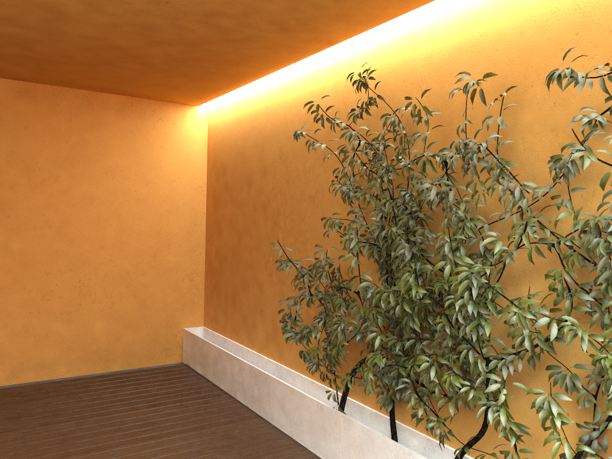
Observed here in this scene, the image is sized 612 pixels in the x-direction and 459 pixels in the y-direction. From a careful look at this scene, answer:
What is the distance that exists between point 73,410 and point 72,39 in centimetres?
305

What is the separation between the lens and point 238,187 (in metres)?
5.56

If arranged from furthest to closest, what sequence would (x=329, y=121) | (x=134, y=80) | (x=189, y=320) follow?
(x=189, y=320) > (x=134, y=80) > (x=329, y=121)

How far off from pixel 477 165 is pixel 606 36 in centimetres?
86

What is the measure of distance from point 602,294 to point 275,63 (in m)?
3.12

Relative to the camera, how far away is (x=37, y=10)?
3.37 meters

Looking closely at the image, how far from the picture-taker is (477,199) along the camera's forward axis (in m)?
2.63

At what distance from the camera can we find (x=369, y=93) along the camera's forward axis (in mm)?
3766

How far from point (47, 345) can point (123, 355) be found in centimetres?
78

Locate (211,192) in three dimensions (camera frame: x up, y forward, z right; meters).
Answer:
(0.43, 6.16, -1.09)

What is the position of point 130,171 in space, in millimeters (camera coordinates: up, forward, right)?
(639, 5809, -1923)

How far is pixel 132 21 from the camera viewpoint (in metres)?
3.52

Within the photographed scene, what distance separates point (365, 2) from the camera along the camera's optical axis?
3.13 meters

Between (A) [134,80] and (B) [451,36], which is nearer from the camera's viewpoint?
(B) [451,36]

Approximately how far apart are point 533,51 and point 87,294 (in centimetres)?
481

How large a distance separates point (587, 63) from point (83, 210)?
4818 mm

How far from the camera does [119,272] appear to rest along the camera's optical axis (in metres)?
5.78

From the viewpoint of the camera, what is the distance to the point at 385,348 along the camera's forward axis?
134 inches

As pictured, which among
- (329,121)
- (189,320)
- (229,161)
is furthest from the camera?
(189,320)

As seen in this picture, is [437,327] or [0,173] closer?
[437,327]

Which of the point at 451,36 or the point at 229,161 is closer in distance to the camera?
the point at 451,36

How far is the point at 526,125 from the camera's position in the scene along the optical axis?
2704 mm

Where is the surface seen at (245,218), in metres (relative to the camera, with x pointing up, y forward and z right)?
(0.11, 5.41, -0.62)
